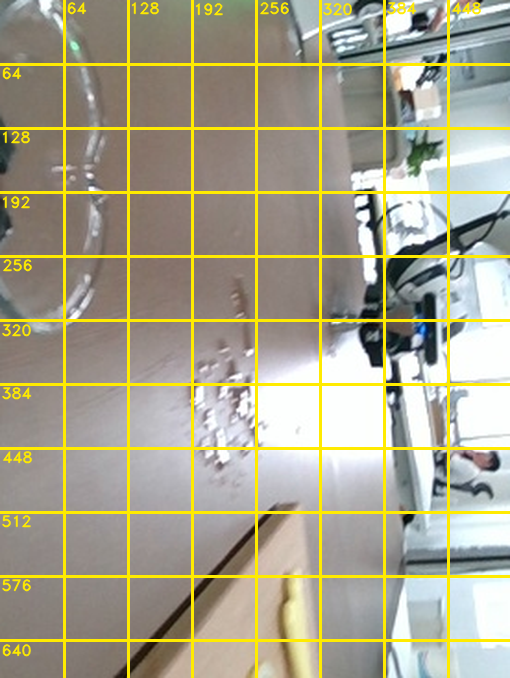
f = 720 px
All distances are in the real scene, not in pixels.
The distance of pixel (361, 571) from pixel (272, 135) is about 60.6 cm.
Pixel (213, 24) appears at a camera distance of 59.2 cm.
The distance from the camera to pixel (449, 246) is 101.1 cm.
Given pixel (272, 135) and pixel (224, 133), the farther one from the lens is pixel (272, 135).
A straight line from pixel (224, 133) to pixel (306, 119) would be 49.1 cm long.
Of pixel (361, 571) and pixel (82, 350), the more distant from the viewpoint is pixel (361, 571).
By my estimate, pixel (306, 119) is 104.7 cm from the camera.
